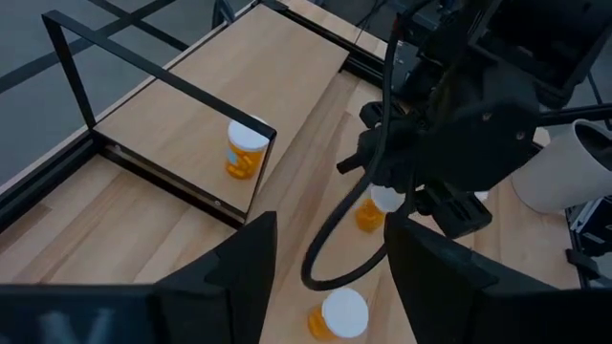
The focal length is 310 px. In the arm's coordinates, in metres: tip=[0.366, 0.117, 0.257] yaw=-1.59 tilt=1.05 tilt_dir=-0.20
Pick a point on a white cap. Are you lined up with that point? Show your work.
White cap: pixel (345, 306)
Spot straight below the gripper: below the image
Gap right in the image ≈ 0.085 m
Gap up in the image ≈ 0.034 m
Image right, in the arm's axes = (cos(yaw), sin(yaw)) = (cos(-1.59), sin(-1.59)) = (-0.019, -1.000)
Image up, in the arm's axes = (-sin(yaw), cos(yaw)) = (1.000, -0.019)
Move = gap right × image right + gap up × image up = 0.085 × (-0.019, -1.000) + 0.034 × (1.000, -0.019) = (0.032, -0.086) m
Target = tip + move = (0.366, 0.117) + (0.032, -0.086) = (0.398, 0.031) m
Length of the move = √(0.032² + (-0.086)²) = 0.092 m
Lined up (within 0.02 m)? 0.092 ≥ 0.02, so no
